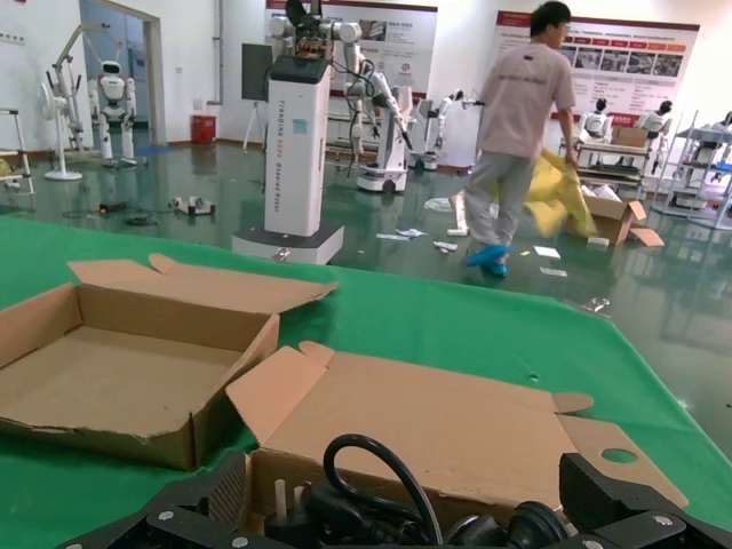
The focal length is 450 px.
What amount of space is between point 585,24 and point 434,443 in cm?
709.5

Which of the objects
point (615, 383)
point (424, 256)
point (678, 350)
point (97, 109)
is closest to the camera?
point (615, 383)

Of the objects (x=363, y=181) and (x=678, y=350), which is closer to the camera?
(x=678, y=350)

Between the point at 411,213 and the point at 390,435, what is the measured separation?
4517 mm

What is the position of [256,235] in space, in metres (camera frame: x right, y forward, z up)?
(-0.650, 2.611, 0.245)

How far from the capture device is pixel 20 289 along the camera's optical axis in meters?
0.59

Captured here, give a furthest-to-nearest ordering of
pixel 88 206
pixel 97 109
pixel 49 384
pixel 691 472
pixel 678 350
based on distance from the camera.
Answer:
pixel 97 109 > pixel 88 206 > pixel 678 350 > pixel 49 384 > pixel 691 472

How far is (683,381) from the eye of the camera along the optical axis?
217.2 centimetres

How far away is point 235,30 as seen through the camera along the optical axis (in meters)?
6.87

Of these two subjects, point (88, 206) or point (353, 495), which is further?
point (88, 206)

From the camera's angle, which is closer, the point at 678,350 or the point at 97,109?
the point at 678,350

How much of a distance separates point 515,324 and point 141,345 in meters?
0.48

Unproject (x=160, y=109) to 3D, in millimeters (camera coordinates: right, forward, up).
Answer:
(-3048, 6522, 2465)

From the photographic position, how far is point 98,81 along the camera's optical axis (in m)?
5.25

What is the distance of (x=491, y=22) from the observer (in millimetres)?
6064

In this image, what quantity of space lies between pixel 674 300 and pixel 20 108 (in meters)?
6.49

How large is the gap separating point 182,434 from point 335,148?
20.817 feet

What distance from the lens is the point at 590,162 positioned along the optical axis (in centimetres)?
574.6

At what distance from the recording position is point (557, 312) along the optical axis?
678mm

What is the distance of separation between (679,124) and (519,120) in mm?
4675

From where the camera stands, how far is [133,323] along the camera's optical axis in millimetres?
515

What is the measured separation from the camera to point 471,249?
380.3cm

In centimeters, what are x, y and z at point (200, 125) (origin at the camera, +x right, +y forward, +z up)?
(-265.1, 704.4, 240.2)
